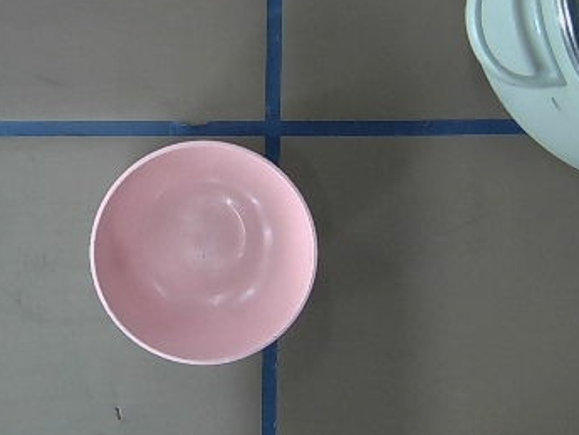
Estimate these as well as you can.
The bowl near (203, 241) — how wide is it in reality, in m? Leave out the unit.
0.134
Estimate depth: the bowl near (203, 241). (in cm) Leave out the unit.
50.5
